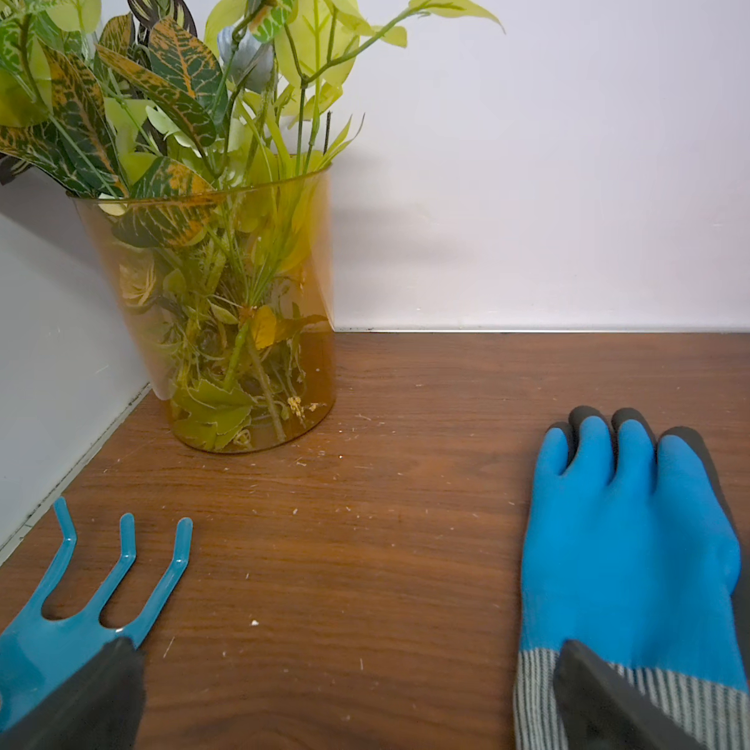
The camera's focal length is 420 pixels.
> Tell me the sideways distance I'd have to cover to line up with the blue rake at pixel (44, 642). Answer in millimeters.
left by 146 mm
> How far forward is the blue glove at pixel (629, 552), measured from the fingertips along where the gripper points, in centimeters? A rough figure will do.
10 cm
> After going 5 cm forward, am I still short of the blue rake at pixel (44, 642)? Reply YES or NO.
YES
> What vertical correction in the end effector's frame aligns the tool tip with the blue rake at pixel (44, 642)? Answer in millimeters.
down by 105 mm
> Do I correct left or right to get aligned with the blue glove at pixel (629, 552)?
right
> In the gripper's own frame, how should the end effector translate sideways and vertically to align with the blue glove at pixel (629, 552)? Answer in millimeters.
right by 146 mm; down by 71 mm
